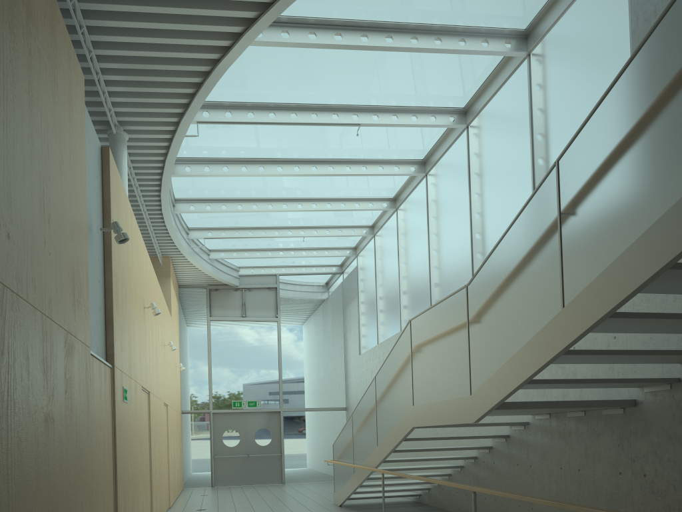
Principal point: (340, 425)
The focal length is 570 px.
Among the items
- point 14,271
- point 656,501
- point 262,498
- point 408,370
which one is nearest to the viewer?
point 14,271

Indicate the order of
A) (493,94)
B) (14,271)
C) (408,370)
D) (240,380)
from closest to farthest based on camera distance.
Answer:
1. (14,271)
2. (408,370)
3. (493,94)
4. (240,380)

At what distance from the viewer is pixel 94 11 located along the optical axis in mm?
5194

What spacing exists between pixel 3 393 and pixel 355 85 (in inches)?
273

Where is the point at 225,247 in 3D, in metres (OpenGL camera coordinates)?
(-2.90, 4.46, -14.22)

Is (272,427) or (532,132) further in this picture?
(272,427)

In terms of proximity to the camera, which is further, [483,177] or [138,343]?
[483,177]

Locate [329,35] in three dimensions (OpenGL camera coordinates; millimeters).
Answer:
(-130, 4361, -6325)

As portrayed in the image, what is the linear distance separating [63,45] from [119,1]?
188 centimetres

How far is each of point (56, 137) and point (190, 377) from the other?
12.6 m

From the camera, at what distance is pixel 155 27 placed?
5.38m

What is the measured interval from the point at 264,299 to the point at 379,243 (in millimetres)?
4553

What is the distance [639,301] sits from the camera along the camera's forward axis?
5154mm

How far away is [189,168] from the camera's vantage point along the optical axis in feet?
31.4

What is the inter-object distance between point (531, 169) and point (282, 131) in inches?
153

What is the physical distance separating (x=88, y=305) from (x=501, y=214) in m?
5.63

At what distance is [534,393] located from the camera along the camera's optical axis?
6.88m

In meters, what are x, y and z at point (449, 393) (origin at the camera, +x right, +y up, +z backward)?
(1.06, 0.32, -5.56)

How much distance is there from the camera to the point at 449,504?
31.2ft

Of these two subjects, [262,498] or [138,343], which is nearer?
[138,343]

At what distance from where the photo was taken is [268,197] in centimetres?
1118

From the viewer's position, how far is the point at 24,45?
9.50 feet

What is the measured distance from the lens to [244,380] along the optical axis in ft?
53.0
